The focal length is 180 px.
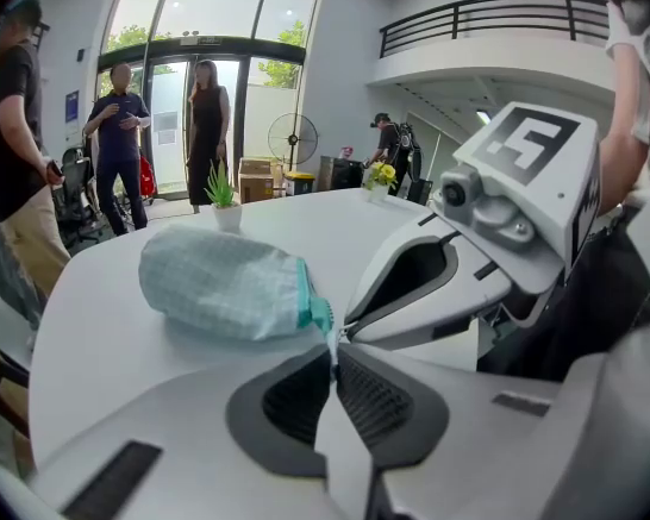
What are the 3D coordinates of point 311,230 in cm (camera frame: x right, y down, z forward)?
(-3.1, -6.7, 39.6)

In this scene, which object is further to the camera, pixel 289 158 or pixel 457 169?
pixel 289 158

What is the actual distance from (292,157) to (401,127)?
1695mm

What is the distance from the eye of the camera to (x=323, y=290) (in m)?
0.240

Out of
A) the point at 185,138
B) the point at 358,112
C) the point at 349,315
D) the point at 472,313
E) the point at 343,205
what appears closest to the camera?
the point at 472,313

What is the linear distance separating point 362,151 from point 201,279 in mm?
3641

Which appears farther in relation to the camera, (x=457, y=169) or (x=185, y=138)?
(x=185, y=138)

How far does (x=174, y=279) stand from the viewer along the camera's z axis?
0.495 ft

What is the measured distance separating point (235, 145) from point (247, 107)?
0.642m

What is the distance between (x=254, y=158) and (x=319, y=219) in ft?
8.819

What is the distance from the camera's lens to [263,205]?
0.495 m

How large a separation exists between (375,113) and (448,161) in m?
2.849

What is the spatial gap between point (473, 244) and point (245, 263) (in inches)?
8.57

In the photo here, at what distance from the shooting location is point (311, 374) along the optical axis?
0.085 m

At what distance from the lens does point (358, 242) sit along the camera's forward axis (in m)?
0.379

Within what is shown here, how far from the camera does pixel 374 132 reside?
114.76 inches

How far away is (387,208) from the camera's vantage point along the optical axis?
658mm

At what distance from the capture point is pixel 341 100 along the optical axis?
2.395 m

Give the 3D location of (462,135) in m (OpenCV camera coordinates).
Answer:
(3.921, -3.588, 3.688)

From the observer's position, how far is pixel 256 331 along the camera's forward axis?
0.160m

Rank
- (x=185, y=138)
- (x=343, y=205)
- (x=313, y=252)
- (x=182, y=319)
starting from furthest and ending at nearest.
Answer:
(x=185, y=138) > (x=343, y=205) > (x=313, y=252) > (x=182, y=319)

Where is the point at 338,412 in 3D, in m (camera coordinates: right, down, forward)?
(0.010, 0.125, 0.121)

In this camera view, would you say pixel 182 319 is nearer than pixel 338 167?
Yes
